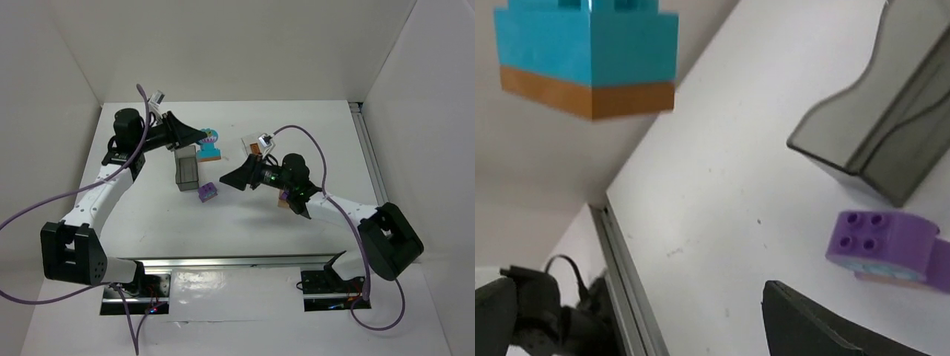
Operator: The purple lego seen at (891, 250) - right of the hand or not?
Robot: Yes.
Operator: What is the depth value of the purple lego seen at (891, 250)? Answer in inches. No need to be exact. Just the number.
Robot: 10
